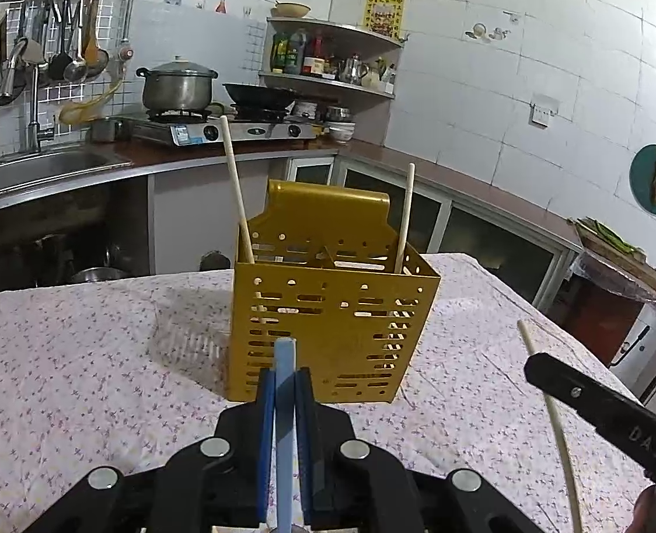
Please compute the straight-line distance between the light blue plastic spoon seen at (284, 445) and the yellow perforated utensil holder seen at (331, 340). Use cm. 16.4 cm.
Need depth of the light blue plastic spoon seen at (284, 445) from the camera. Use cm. 10.6 cm.
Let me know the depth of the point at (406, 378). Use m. 0.347 m.
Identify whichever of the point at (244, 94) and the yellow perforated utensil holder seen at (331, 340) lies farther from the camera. The point at (244, 94).
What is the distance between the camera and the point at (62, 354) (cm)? 26.2 cm.
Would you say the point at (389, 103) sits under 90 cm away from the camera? Nope.
